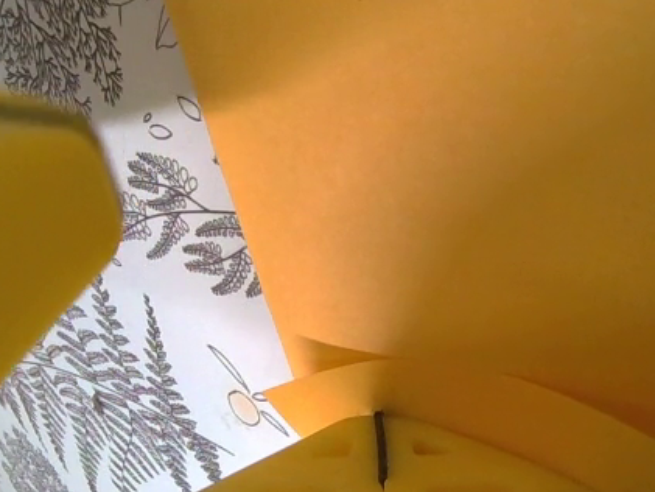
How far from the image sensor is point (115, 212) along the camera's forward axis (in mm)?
70

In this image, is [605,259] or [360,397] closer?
[605,259]

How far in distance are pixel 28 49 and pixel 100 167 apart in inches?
2.74

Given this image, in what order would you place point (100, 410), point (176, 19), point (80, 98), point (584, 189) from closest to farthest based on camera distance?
1. point (584, 189)
2. point (176, 19)
3. point (80, 98)
4. point (100, 410)

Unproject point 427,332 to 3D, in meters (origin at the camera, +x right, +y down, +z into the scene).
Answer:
(0.013, 0.011, 0.078)

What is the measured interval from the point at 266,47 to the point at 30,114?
0.094 ft

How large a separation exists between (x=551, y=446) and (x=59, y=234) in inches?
2.35

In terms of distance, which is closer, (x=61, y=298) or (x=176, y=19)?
(x=61, y=298)

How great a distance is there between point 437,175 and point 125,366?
0.107 m

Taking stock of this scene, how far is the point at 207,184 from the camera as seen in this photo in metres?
0.099

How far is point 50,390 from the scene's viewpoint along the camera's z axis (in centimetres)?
19.2

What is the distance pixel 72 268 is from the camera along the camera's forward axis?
0.066 metres

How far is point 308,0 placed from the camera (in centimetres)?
7.0

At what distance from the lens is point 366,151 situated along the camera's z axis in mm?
73

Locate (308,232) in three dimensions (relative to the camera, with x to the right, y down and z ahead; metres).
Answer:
(-0.003, -0.002, 0.087)

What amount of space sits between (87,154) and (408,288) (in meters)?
0.041

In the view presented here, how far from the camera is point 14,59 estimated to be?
0.126 metres

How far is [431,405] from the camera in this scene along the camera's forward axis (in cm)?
8.2

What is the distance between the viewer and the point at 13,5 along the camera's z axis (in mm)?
118

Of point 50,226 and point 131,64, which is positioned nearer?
point 50,226

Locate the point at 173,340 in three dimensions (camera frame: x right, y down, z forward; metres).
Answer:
(-0.031, 0.019, 0.128)

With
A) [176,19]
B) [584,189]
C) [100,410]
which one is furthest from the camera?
[100,410]
